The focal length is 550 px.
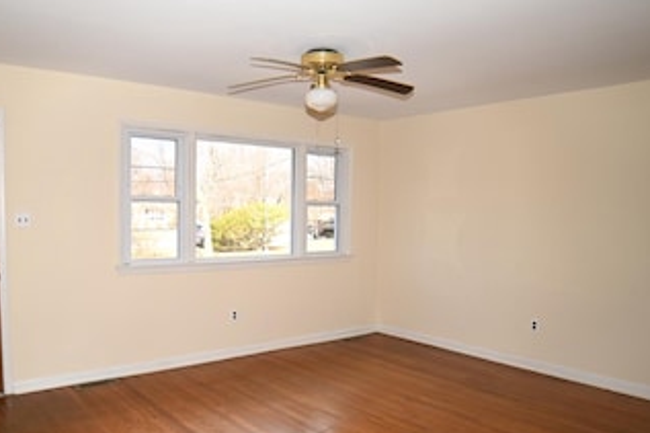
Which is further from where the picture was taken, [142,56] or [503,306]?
[503,306]

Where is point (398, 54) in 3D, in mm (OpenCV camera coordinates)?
(449, -1024, 3725)

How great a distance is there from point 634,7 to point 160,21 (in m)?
2.42

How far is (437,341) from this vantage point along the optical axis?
594 cm

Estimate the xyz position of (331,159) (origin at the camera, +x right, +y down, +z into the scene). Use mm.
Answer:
(32, -606, 6199)

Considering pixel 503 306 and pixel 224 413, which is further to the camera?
pixel 503 306

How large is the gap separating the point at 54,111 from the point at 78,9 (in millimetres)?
1532

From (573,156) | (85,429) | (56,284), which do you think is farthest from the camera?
(573,156)

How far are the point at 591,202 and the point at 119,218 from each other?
3.91m

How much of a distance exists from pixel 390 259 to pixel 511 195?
1.60 m

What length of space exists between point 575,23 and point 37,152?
3.64 meters

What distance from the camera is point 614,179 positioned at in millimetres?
4752

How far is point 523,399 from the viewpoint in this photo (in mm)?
4343

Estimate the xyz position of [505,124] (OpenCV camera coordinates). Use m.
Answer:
(1.63, -0.82, 5.41)

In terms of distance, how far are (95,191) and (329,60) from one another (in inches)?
87.6

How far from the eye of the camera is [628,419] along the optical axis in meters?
4.02

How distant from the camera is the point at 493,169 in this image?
18.1ft

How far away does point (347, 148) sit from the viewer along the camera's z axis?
6187 mm

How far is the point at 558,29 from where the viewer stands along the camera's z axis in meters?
3.31

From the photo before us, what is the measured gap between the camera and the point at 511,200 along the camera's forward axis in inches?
211

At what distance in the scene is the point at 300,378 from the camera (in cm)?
462

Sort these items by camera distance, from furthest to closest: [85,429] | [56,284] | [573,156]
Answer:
[573,156], [56,284], [85,429]

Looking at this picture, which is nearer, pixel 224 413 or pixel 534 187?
pixel 224 413
